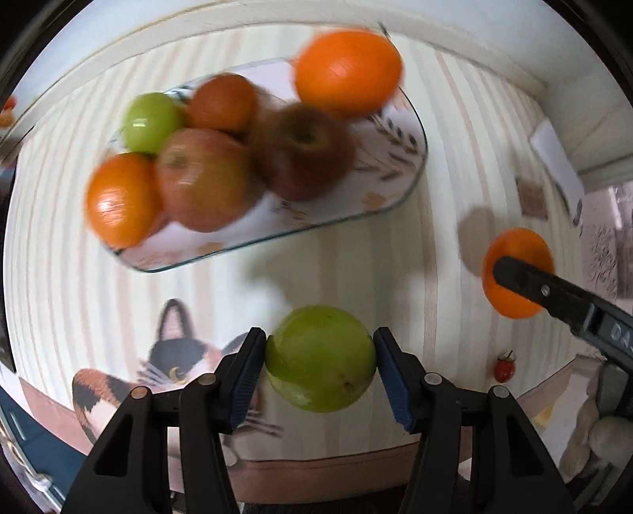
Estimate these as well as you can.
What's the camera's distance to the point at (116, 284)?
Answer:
It's roughly 16.6 cm from the lens.
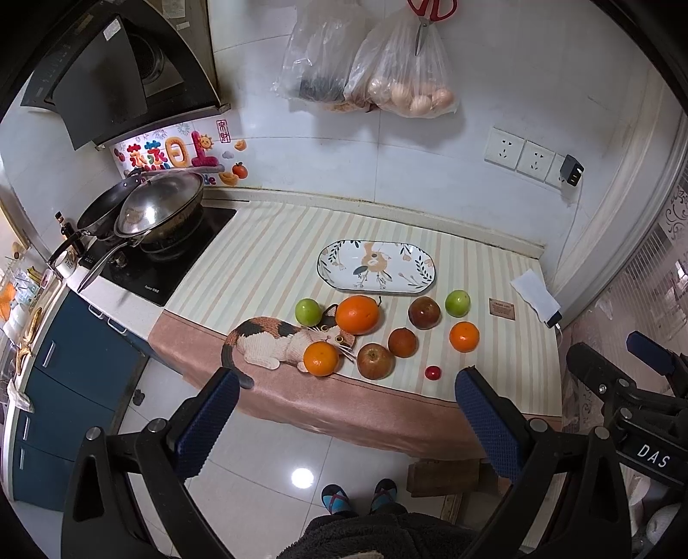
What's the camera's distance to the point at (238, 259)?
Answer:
It's roughly 65.9 cm from the lens.
